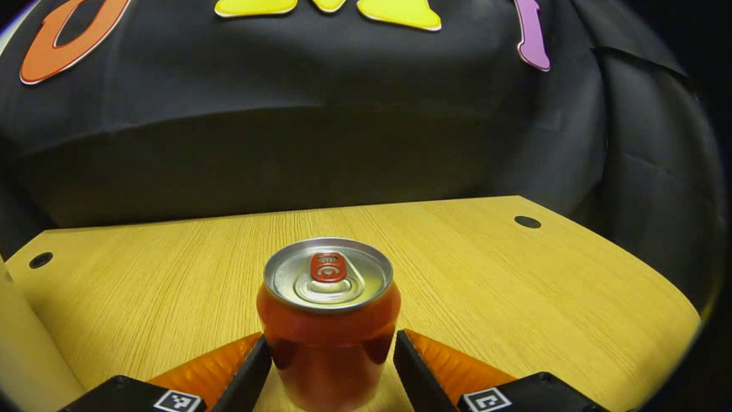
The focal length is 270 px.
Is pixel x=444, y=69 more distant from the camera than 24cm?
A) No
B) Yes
B)
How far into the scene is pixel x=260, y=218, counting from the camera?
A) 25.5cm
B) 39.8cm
B)
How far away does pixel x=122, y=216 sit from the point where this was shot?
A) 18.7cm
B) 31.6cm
B)
